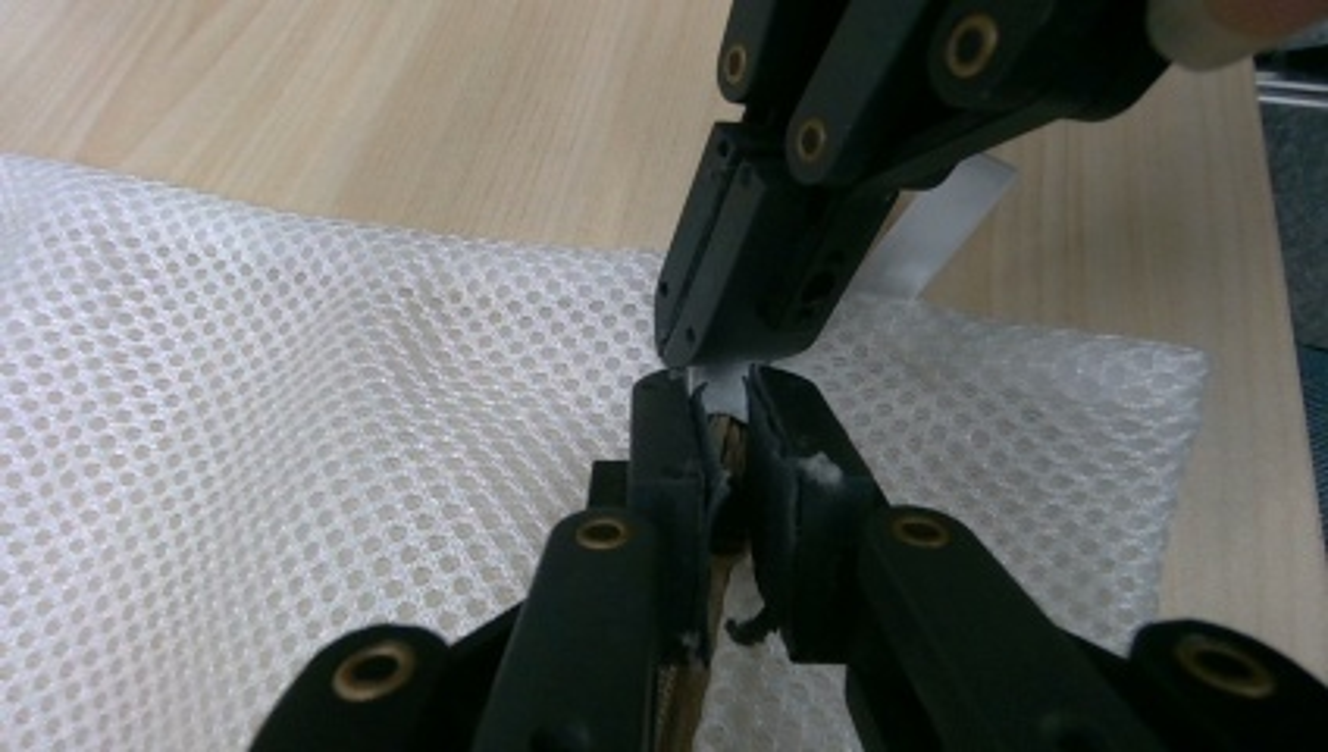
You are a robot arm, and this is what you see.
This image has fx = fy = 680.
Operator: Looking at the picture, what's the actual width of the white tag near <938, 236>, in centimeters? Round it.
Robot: 1 centimeter
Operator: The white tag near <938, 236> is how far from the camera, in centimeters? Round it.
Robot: Somewhere near 12 centimeters.
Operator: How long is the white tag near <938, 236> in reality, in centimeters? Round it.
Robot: It comes to about 3 centimeters.
